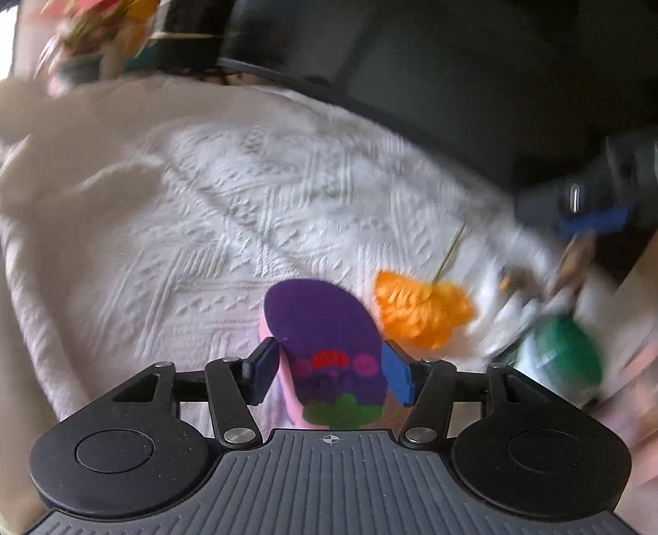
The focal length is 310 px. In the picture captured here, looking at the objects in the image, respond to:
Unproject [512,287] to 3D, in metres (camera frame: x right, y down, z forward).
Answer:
(0.173, 0.014, 0.261)

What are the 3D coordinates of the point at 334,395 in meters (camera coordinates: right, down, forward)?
(0.001, 0.057, 0.137)

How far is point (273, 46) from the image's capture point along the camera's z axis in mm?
400

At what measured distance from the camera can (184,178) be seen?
0.281 m

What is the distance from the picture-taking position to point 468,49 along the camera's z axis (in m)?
0.269

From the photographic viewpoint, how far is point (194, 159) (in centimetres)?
29.8

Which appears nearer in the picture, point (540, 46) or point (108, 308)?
point (108, 308)

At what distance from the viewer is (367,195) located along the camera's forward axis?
29.4 cm

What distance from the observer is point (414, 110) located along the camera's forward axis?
0.341 metres

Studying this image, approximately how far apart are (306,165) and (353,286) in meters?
0.145

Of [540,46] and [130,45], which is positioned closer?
[540,46]

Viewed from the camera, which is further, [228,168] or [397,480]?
[228,168]

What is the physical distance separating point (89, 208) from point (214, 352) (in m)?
0.180

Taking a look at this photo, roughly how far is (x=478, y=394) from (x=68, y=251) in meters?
0.280

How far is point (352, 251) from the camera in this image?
253 mm

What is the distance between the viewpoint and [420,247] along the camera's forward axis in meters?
0.266

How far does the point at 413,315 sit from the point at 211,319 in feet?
0.451

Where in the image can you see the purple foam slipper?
[325,342]
